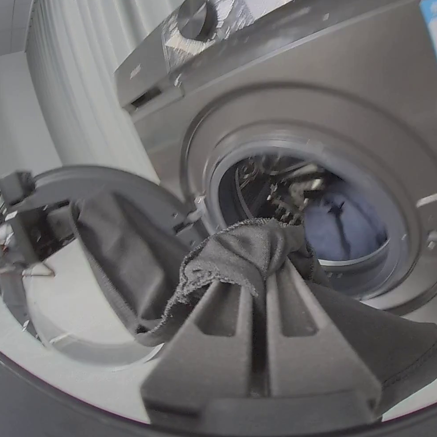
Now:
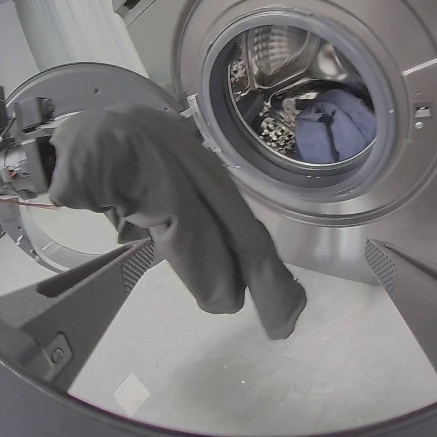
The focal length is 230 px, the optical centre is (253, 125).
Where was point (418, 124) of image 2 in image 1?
[430, 244]
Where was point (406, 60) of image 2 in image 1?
[419, 192]
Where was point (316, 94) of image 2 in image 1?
[324, 181]
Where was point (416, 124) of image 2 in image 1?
[428, 245]
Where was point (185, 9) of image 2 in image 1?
[192, 124]
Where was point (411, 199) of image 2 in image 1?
[423, 303]
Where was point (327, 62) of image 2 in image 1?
hidden
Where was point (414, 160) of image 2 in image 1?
[425, 273]
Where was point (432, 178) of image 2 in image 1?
out of view
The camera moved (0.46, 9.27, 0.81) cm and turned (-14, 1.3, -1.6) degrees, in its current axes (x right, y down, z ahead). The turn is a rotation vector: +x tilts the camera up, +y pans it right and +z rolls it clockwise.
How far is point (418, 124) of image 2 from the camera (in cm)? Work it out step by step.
Match in image 1: (430, 244)
Lens distortion: too large to triangulate
Depth by eye ≈ 24.1 cm
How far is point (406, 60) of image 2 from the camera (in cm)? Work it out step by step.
Match in image 1: (419, 192)
Lens distortion: too large to triangulate
Depth by eye ≈ 21.8 cm
